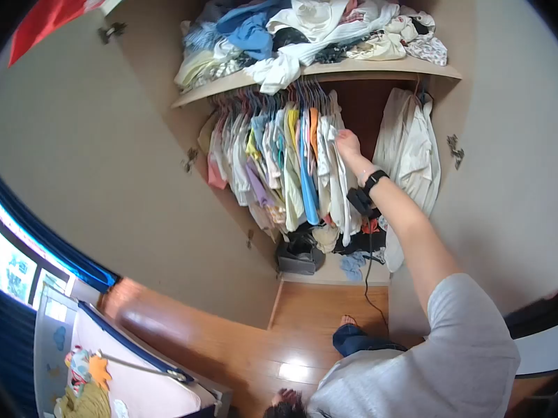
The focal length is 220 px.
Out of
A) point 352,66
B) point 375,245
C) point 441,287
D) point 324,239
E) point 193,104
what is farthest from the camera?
point 324,239

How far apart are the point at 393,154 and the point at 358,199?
0.54 m

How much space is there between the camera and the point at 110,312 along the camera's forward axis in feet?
5.58

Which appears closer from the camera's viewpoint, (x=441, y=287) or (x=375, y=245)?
(x=441, y=287)

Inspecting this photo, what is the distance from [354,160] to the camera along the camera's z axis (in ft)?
1.52

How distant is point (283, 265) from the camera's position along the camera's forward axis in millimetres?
1411

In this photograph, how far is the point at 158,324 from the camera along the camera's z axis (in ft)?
5.25

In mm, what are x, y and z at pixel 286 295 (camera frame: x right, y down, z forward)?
(49, 621, 1450)

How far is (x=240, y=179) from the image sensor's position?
71.3 cm

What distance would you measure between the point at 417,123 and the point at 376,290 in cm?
109.0

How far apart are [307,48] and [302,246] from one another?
1219 millimetres

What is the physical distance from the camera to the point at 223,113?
701 millimetres

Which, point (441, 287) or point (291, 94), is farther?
point (291, 94)

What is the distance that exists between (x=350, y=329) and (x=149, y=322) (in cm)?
184.6

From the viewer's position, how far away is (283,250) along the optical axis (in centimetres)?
138.2

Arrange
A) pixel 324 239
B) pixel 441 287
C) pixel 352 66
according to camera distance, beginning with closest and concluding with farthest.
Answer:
pixel 441 287 → pixel 352 66 → pixel 324 239

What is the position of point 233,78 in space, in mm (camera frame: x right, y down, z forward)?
(-127, -364, 506)

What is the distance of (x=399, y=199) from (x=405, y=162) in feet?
1.23

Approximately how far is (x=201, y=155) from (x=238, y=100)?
0.24 metres

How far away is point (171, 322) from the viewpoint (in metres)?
1.62

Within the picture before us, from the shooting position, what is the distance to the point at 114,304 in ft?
5.90

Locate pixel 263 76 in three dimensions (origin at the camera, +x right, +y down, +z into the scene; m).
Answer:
(-0.035, -0.284, 0.397)
